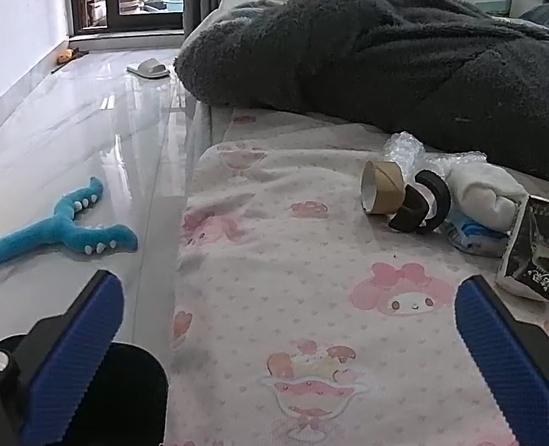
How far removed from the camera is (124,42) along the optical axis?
2026 millimetres

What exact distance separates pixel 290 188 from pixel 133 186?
0.841m

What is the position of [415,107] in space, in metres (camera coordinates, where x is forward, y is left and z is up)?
(0.439, -0.161, 0.128)

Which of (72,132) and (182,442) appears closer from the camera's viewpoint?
(182,442)

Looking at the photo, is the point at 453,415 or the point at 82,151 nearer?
the point at 453,415

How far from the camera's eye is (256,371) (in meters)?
0.227

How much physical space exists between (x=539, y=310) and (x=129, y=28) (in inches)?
96.65

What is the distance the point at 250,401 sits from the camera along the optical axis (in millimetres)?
214

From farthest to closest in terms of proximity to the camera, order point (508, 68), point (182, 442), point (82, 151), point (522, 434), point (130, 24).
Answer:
point (130, 24) > point (82, 151) > point (508, 68) > point (182, 442) > point (522, 434)

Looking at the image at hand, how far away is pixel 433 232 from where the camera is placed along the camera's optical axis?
322 mm

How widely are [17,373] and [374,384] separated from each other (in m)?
0.187

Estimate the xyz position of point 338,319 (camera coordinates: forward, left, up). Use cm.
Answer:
(24.7, -3.8, -5.9)

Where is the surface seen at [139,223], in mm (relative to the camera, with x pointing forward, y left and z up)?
(970, 324, -8)

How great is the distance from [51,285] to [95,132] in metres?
0.692

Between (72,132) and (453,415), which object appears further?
(72,132)

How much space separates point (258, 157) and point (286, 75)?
0.389 feet

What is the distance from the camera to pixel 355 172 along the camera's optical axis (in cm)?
38.1

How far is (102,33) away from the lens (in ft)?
6.797

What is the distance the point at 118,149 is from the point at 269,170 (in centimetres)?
100.7

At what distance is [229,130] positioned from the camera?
0.458 metres

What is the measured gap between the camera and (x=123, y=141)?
50.29 inches

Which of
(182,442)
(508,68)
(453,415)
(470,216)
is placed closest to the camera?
(453,415)

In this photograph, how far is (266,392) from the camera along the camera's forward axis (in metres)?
0.216
